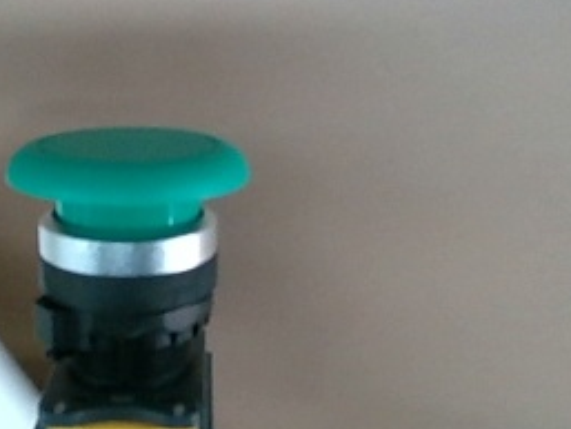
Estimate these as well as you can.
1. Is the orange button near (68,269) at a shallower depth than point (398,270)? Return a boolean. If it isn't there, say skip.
skip
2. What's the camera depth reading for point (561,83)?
Around 334 mm
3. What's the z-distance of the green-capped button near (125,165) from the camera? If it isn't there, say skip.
Around 130 mm
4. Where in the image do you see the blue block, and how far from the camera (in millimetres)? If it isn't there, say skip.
skip
